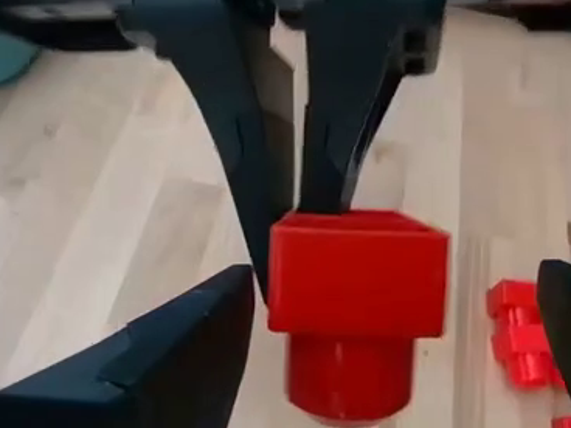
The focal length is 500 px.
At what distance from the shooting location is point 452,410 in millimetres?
321

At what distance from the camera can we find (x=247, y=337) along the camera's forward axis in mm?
102

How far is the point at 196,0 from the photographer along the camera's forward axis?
0.115 meters

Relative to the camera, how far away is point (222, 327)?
3.46 inches

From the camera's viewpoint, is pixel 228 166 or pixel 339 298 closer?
pixel 339 298

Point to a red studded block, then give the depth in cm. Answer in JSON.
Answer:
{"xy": [357, 286], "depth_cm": 8.9}

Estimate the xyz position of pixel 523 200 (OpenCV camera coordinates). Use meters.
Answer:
(0.203, -0.011, 0.406)

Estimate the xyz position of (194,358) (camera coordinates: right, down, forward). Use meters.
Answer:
(-0.013, 0.022, 0.078)

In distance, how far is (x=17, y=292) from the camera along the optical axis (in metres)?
0.353

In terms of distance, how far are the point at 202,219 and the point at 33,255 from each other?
0.377 feet

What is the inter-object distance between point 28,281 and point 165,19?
292mm

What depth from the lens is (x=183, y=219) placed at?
0.384m

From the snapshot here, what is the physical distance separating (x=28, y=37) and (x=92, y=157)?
0.822 ft

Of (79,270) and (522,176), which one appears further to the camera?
(522,176)

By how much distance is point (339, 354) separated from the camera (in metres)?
0.090

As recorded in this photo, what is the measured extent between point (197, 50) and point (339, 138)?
3.9 centimetres

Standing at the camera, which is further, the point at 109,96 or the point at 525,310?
the point at 109,96

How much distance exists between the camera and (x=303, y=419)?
0.317m
